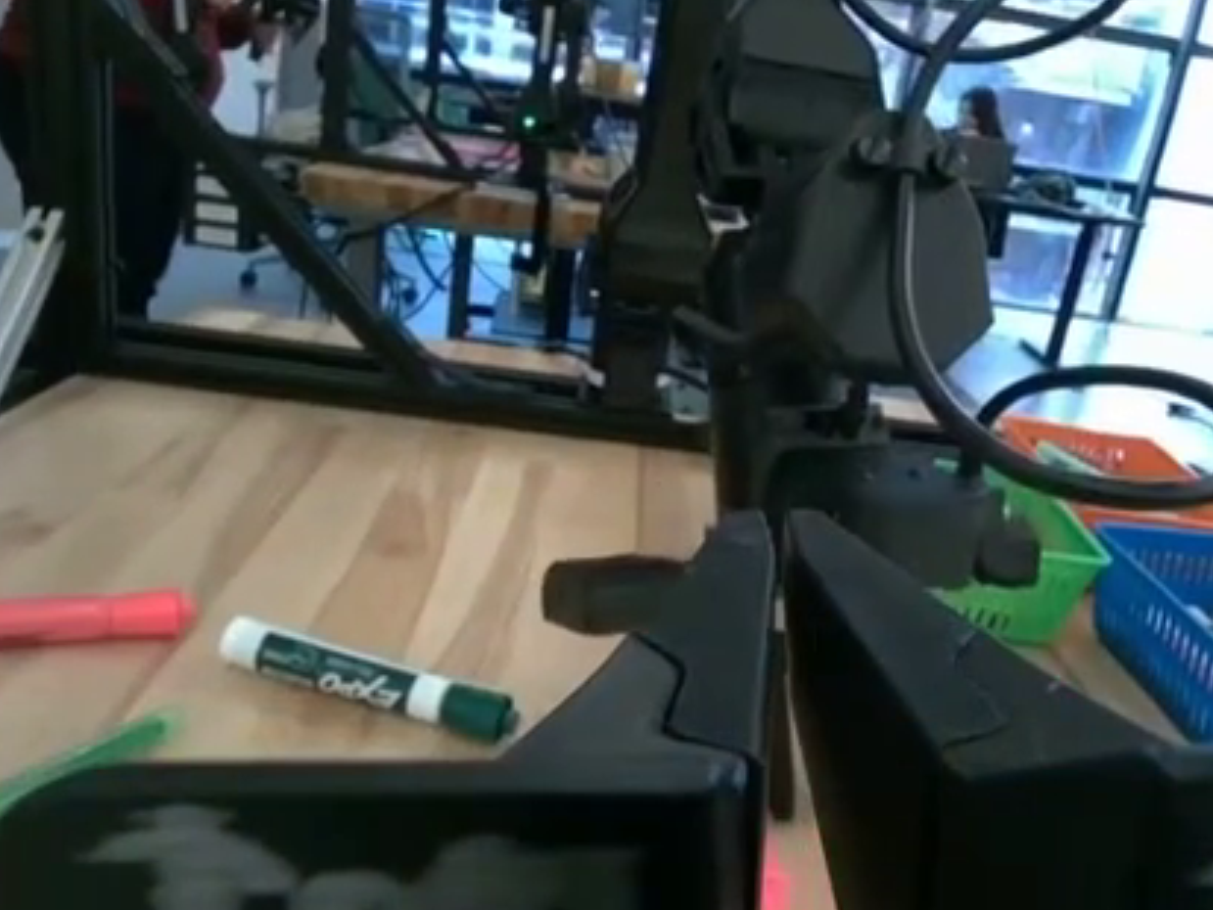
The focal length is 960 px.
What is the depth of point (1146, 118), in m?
4.52
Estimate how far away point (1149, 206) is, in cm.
467.4
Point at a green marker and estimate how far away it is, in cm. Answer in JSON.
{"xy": [286, 656], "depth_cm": 36.3}
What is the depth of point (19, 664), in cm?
35.3
